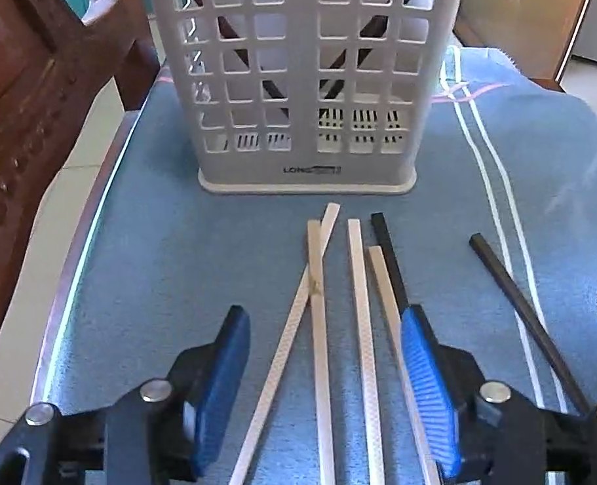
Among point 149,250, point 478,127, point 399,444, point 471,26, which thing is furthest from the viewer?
point 471,26

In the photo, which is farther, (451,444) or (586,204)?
(586,204)

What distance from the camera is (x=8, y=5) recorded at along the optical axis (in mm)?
126

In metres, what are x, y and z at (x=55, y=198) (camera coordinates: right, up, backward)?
(-0.567, 0.092, -0.812)

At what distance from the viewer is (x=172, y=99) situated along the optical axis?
249mm

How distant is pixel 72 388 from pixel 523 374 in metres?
0.21

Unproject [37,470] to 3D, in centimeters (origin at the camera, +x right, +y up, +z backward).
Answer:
(-4.8, -4.2, -5.4)

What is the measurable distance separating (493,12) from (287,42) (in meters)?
1.22

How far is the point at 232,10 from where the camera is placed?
0.476 ft

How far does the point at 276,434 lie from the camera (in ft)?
0.51

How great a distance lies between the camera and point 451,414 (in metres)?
0.07

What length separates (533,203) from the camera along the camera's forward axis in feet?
0.72

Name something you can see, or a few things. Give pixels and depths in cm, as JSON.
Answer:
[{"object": "white utensil basket", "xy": [305, 56], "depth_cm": 16.3}]

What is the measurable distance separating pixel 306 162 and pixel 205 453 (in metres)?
0.17

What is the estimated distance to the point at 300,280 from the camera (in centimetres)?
20.0

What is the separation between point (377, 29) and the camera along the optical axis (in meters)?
0.15

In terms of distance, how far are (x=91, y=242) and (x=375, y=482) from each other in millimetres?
172

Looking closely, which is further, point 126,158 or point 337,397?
point 126,158
